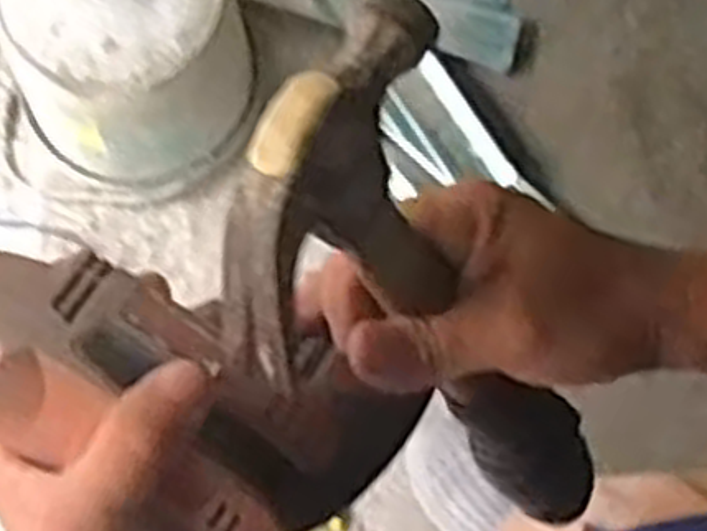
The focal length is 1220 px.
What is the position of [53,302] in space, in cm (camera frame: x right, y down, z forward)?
(-10.0, 1.2, 40.3)

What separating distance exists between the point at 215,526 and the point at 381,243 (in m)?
0.113

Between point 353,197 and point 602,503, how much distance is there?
0.444 m

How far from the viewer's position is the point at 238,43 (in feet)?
5.296

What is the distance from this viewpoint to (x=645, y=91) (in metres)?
1.620

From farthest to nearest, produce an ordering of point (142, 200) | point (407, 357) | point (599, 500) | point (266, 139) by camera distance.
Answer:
point (142, 200), point (599, 500), point (407, 357), point (266, 139)

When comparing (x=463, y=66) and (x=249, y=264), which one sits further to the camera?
(x=463, y=66)

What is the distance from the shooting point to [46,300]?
0.402 meters

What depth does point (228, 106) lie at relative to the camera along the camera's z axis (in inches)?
60.44

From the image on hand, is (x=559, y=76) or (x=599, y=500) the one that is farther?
(x=559, y=76)

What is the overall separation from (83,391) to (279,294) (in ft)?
0.240

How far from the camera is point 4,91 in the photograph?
5.378ft

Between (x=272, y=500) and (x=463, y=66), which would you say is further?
(x=463, y=66)

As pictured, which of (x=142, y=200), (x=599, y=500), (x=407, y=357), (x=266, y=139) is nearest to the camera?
(x=266, y=139)

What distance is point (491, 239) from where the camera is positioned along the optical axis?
447mm

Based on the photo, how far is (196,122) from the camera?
1.530 m

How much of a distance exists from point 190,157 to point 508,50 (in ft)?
1.454

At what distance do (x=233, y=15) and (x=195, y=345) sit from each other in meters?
1.251

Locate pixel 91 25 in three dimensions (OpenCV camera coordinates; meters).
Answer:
(-0.283, -0.259, 1.296)

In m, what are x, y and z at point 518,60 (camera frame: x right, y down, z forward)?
(0.218, -0.272, 1.623)

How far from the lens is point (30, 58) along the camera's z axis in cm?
129.9

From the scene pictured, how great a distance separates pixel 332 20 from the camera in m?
1.632

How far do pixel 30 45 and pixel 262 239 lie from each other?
99.1 centimetres
